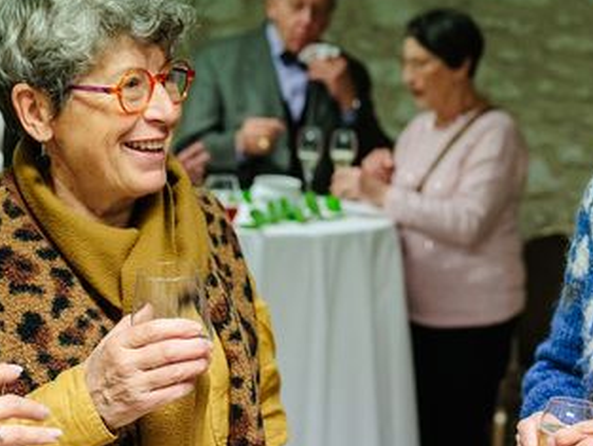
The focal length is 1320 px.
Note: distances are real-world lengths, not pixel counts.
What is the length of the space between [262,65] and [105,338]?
3.21 meters

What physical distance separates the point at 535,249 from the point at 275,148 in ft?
4.72

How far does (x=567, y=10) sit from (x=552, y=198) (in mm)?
861

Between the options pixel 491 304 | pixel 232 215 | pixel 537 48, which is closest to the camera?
pixel 232 215

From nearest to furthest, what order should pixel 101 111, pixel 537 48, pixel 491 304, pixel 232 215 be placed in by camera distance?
1. pixel 101 111
2. pixel 232 215
3. pixel 491 304
4. pixel 537 48

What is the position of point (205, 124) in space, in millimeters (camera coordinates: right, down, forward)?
(-320, -347, 4721)

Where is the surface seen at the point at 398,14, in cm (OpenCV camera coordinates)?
(50, -101, 643)

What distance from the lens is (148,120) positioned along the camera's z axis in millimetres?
1837

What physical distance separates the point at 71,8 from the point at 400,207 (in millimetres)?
2298

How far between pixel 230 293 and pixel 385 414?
197 centimetres

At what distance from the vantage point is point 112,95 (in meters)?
1.83

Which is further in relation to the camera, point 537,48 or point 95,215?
point 537,48

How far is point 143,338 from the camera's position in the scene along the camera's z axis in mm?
1576

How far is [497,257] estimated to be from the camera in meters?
4.18

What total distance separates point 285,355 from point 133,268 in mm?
1791

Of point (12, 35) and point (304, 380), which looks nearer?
point (12, 35)

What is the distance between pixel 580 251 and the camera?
1.87 m

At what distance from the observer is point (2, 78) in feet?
6.20

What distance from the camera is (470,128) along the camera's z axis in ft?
13.8

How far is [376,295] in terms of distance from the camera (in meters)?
3.87

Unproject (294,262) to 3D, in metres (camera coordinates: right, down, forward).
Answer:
(0.00, 0.11, 3.57)

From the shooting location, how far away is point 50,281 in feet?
5.83

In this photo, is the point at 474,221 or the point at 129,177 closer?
the point at 129,177
